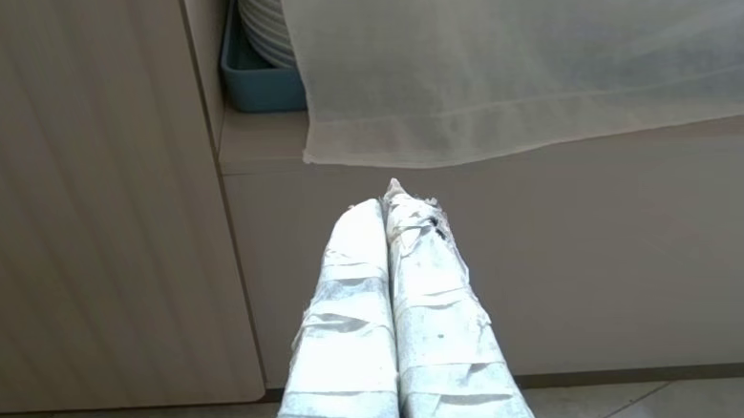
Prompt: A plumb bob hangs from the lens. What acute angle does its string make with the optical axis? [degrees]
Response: 45

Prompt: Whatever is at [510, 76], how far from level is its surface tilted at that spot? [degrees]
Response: 59

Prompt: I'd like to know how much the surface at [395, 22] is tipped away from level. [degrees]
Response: 77

